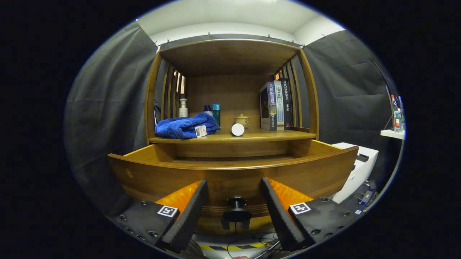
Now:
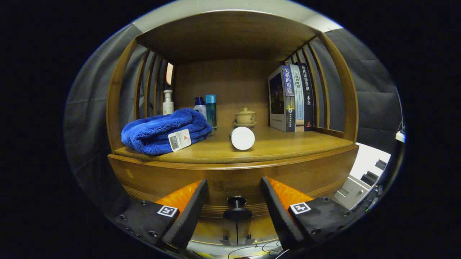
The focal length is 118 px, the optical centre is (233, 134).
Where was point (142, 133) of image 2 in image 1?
[183, 125]
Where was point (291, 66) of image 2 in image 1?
[275, 82]
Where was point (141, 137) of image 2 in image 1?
[182, 127]
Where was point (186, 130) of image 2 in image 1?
[204, 125]
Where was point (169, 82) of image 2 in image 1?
[182, 92]
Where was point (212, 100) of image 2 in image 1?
[217, 108]
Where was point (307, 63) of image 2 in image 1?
[288, 78]
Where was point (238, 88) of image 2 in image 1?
[236, 98]
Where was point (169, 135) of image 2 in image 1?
[195, 127]
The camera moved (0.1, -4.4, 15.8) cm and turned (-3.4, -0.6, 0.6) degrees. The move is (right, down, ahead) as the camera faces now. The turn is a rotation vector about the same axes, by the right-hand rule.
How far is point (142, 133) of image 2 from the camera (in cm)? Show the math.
Match in image 1: (183, 125)
Lens distortion: too large to triangulate
Depth by eye ≈ 14.0 cm
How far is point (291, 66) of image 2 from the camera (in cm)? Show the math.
Match in image 1: (275, 82)
Lens distortion: too large to triangulate
Depth by eye ≈ 30.1 cm
